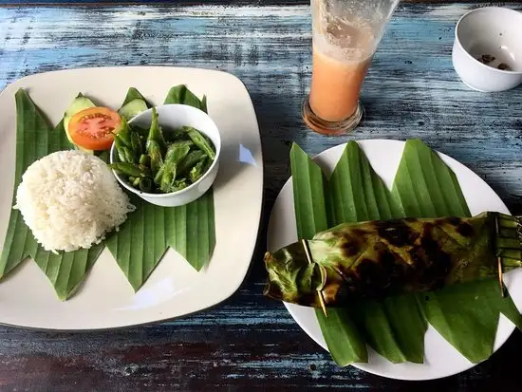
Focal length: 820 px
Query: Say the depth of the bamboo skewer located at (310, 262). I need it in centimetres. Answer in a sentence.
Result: The distance from the camera to the bamboo skewer located at (310, 262) comes out to 72.4 cm.
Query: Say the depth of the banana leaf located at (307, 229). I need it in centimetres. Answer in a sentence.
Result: The distance from the camera to the banana leaf located at (307, 229) comes out to 77.5 cm.
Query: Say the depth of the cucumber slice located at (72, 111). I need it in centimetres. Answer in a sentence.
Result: The distance from the camera to the cucumber slice located at (72, 111) comes out to 86.4 cm.
